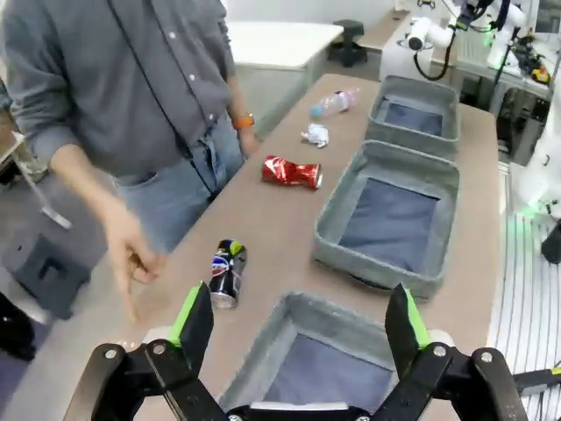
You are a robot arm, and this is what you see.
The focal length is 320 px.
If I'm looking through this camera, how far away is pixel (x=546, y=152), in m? Approx. 0.644 m.
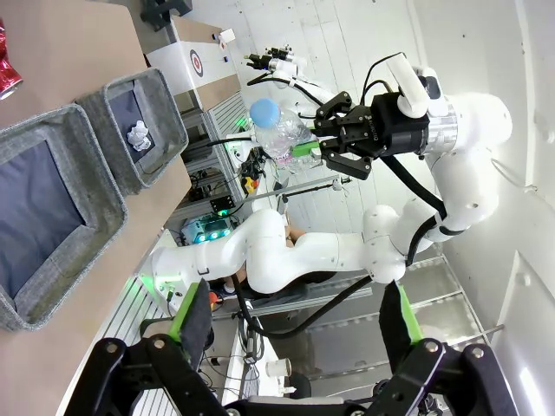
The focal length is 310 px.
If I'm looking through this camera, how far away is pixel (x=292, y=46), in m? Approx. 2.935 m.
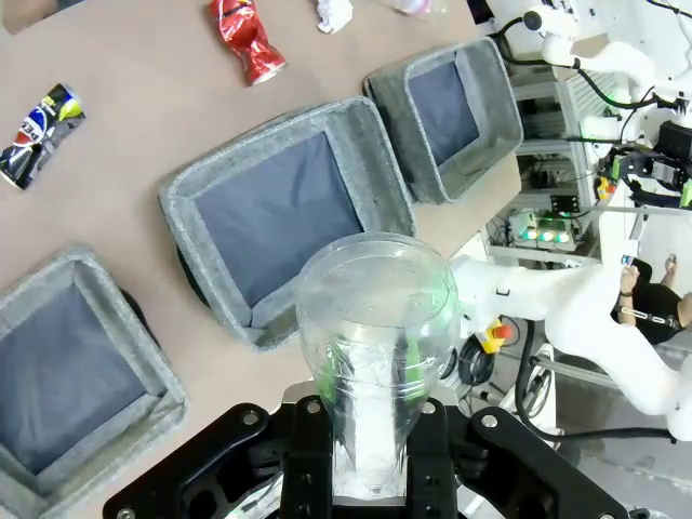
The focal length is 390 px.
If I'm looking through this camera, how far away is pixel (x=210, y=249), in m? Approx. 0.434 m.
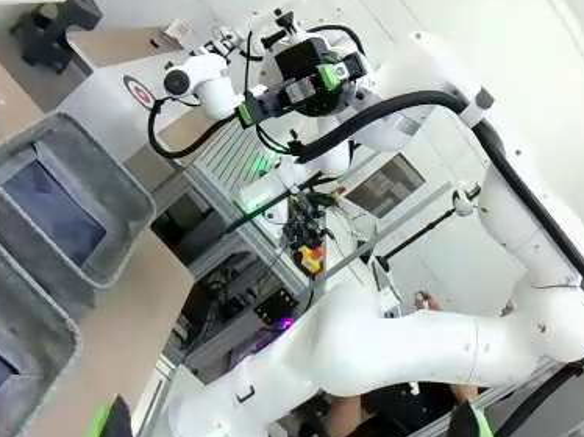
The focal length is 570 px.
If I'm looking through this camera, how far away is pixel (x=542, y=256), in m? Approx. 0.725 m.
